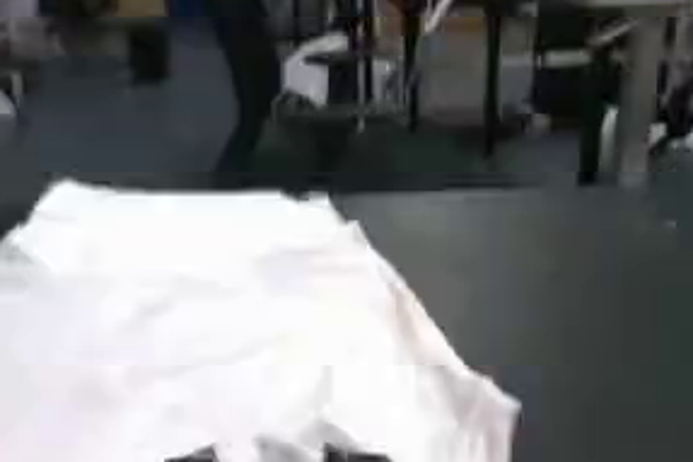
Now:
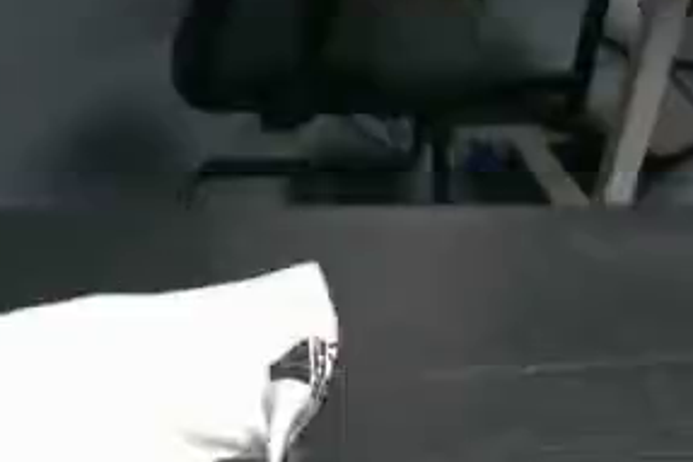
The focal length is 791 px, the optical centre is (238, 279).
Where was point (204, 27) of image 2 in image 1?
[236, 170]
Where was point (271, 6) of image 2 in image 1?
[292, 150]
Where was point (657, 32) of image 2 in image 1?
[629, 167]
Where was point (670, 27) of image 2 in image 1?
[639, 163]
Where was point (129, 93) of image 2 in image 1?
hidden
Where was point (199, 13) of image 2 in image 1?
[232, 159]
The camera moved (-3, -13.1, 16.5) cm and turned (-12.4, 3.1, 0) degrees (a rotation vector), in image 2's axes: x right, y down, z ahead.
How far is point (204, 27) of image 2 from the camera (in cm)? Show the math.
Same point in image 1: (236, 170)
Lens distortion: small
Without the rotation = (236, 170) rotated by (12.4, -3.1, 0) degrees = (192, -13)
Shift in y = -13 − 27 = -40 px
Pixels from centre = -13 − 279 = -292 px
Depth = (focal length × move down − pixels from centre × move ahead) / shift = (791 × (-13.1) − (-292) × 16.5) / (-40) = (-10362.1 − (-4818)) / (-40) = -5544.1 / (-40) = 138.6 cm
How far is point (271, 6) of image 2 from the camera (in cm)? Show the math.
Same point in image 1: (292, 150)
Lens distortion: small
Without the rotation = (292, 150) rotated by (12.4, -3.1, 0) degrees = (251, -35)
Shift in y = -35 − 6 = -41 px
Pixels from centre = -35 − 279 = -314 px
Depth = (focal length × move down − pixels from centre × move ahead) / shift = (791 × (-13.1) − (-314) × 16.5) / (-41) = (-10362.1 − (-5181)) / (-41) = -5181.1 / (-41) = 126.4 cm
